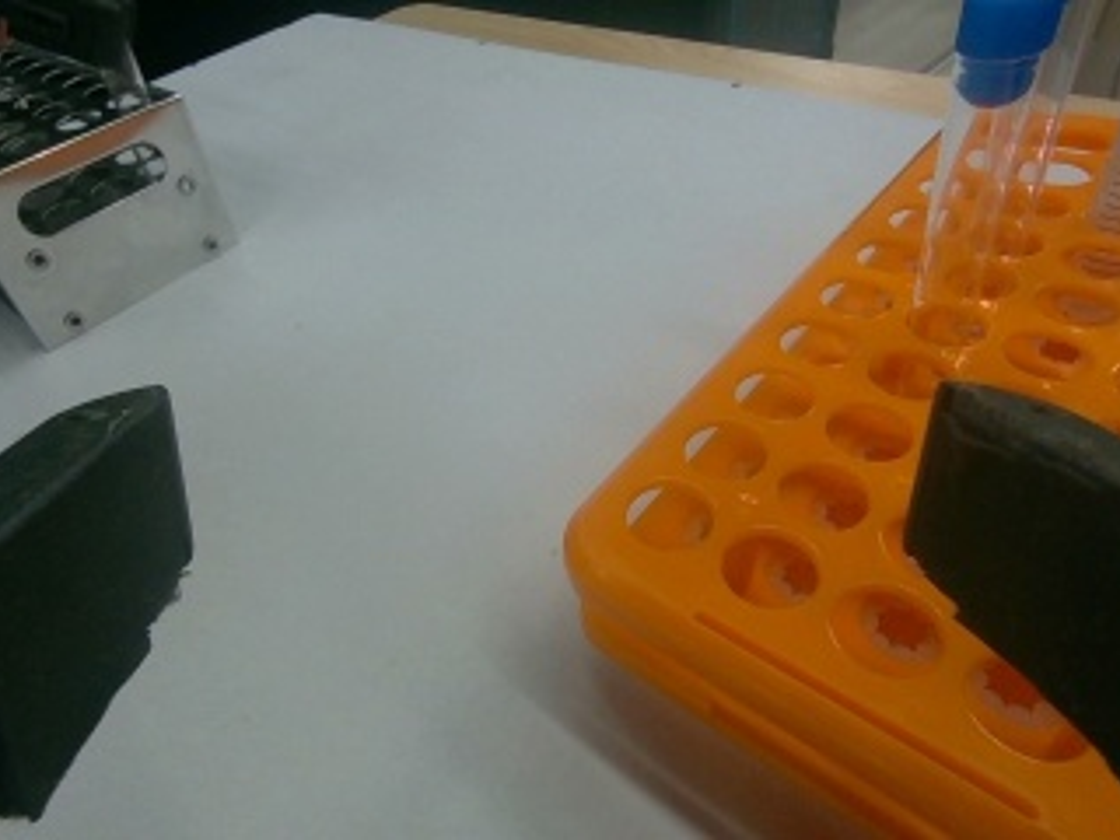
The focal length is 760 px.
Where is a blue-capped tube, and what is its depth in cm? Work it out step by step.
Pixel: (981, 166)
Edges: (938, 163), (1021, 176)
Size in the image = sqrt((1021 - 938)**2 + (176 - 163)**2) = 84 px
Actual size ~ 1.7 cm
Depth = focal length * actual size / size in the image = 760 * 1.7 / 84 = 15.4 cm
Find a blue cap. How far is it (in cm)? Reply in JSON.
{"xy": [1009, 43], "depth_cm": 13.5}
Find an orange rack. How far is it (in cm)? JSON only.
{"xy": [757, 596], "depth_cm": 14.9}
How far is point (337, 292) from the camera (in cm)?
32.8
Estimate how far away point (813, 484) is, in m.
0.163
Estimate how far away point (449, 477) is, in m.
0.241
